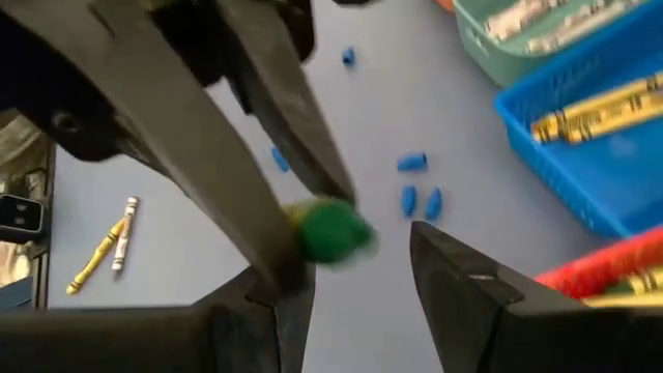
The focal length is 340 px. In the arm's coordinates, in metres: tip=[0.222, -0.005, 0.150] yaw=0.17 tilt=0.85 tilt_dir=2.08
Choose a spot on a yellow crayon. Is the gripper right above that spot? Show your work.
Yellow crayon: at (105, 247)
Where the gripper would land: (420, 294)
Gap right in the picture ≈ -0.323 m
Gap up in the picture ≈ 0.058 m
Picture right, in the arm's axes = (cos(yaw), sin(yaw)) = (cos(0.17), sin(0.17)) = (0.986, 0.169)
Picture up, in the arm's axes = (-sin(yaw), cos(yaw)) = (-0.169, 0.986)
Move = gap right × picture right + gap up × picture up = -0.323 × (0.986, 0.169) + 0.058 × (-0.169, 0.986) = (-0.328, 0.003) m
Goal = tip + move = (0.222, -0.005) + (-0.328, 0.003) = (-0.106, -0.002) m
Distance to move = √((-0.328)² + 0.003²) = 0.328 m
Lined up (within 0.02 m)? 0.328 ≥ 0.02, so no
